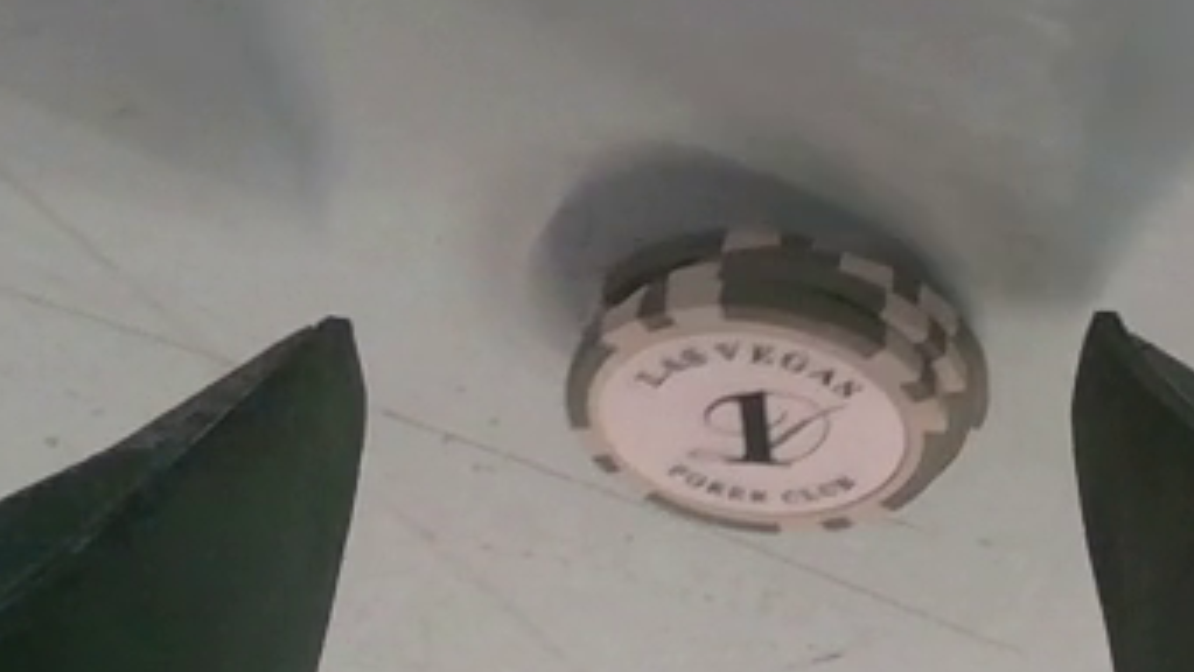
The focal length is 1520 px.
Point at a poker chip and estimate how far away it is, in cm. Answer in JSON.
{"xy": [775, 390], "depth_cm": 15.3}
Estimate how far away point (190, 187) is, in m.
0.163
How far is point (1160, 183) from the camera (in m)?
0.143
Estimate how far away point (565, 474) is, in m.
0.193
